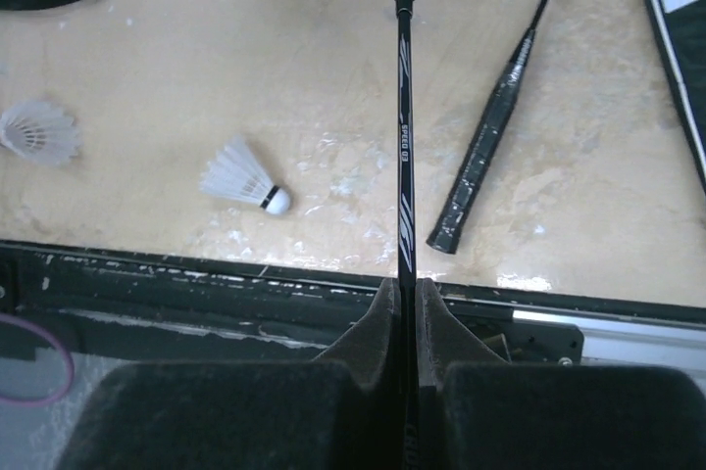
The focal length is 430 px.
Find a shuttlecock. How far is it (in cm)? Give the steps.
Position in the image: (34, 131)
Edges: (27, 159), (46, 102)
Span in pixels = sqrt((46 - 27)**2 + (159 - 102)**2) = 60 px
Actual span ~ 5.8 cm
Distance = focal length * actual span / span in pixels = 430 * 5.8 / 60 = 41.6 cm
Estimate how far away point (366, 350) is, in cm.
8.4
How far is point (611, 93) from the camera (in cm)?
37.7
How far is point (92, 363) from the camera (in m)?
0.47
